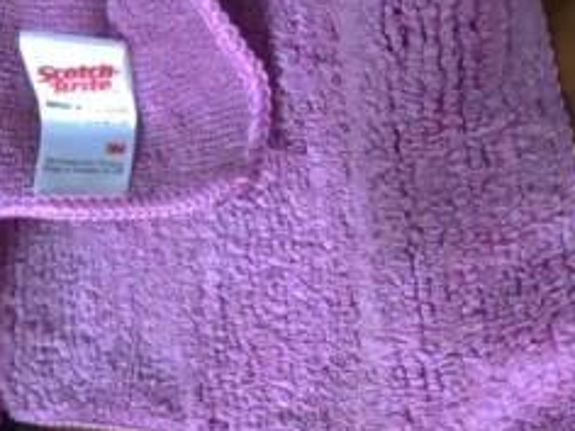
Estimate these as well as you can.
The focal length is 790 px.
- How far does the white tag extend at its longest? (in millimetres)
- Roughly 31 millimeters
- What's the depth to the cloth? (in millimetres)
- Roughly 159 millimeters
- For the log: distance between the cloth at column 325, row 300 and the white tag at column 76, row 66? (in millimetres)
- Roughly 69 millimeters
